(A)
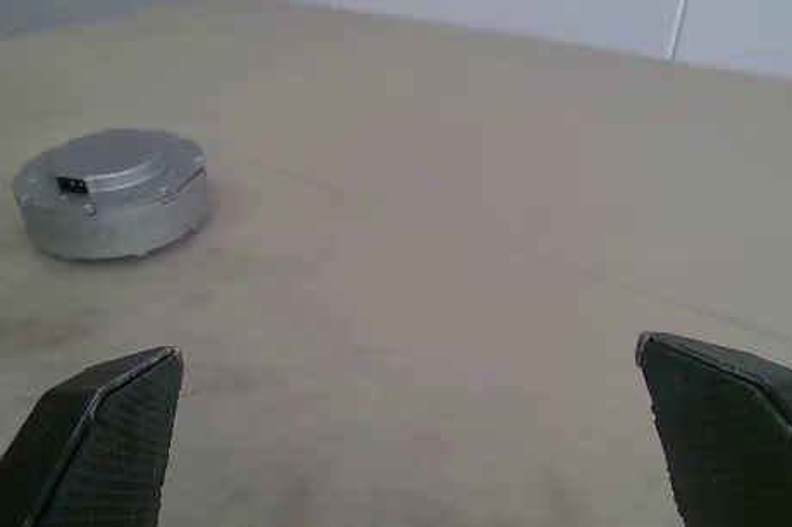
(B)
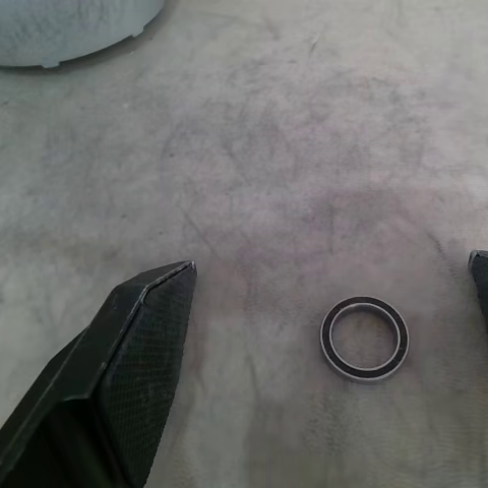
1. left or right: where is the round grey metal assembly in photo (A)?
left
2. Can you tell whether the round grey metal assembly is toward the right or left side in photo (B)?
right
